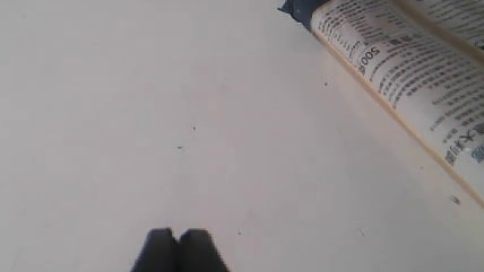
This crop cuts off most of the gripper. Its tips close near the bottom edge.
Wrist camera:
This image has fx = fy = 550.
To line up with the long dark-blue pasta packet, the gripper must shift right.
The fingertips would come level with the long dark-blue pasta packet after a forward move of one hundred forty-two millimetres.
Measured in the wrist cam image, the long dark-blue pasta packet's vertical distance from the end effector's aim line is seven millimetres up.
